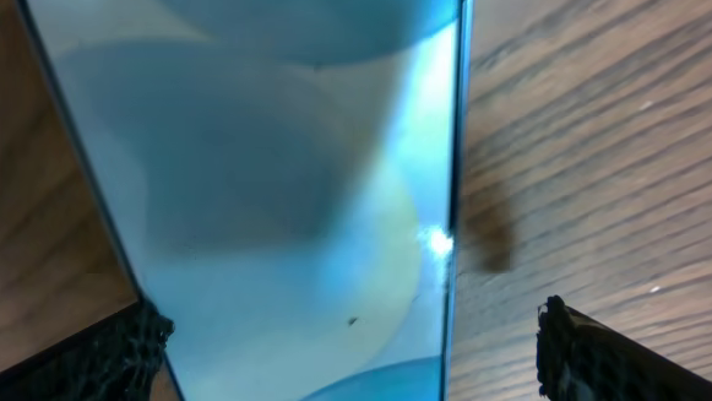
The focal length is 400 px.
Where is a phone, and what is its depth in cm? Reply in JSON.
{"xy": [259, 77], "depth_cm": 7.0}
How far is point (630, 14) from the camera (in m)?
0.08
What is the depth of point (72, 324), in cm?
10.5
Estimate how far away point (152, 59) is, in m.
0.07
